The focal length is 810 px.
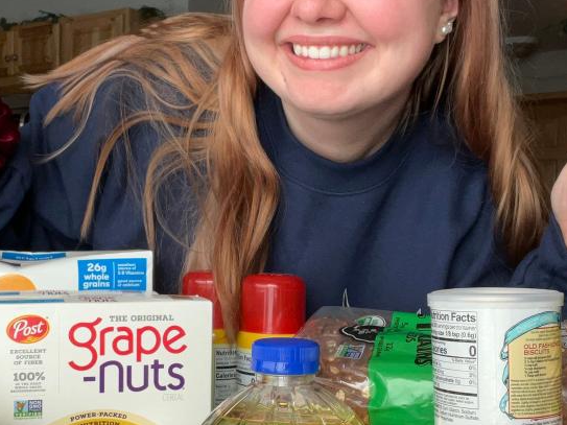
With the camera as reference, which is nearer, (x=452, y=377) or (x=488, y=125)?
(x=452, y=377)

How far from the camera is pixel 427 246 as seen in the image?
1.12 meters

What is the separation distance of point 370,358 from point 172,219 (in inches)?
20.9

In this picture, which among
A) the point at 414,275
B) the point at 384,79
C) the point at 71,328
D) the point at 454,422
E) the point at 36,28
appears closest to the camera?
the point at 454,422

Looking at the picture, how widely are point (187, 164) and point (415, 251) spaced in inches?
13.2

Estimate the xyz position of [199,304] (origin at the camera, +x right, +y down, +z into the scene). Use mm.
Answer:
(-72, 79, 690)

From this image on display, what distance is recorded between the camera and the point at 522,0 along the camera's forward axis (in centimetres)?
506

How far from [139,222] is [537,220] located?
0.55 meters

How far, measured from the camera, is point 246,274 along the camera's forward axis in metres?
1.05

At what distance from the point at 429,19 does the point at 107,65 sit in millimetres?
486

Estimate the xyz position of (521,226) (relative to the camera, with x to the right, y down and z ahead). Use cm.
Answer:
(32, 2, 111)

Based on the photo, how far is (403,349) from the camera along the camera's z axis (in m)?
0.66

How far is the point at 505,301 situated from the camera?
0.50 metres

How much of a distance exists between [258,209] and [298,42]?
240 millimetres

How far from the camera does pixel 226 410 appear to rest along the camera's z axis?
64 cm

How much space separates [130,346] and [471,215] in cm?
61

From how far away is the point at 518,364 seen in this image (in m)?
0.50

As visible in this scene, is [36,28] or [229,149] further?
[36,28]

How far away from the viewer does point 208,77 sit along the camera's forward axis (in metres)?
1.19

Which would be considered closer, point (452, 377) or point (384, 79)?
point (452, 377)

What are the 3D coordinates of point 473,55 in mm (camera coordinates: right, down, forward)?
(249, -205, 1103)

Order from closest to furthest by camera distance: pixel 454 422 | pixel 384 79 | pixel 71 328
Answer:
pixel 454 422 → pixel 71 328 → pixel 384 79

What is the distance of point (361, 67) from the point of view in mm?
939
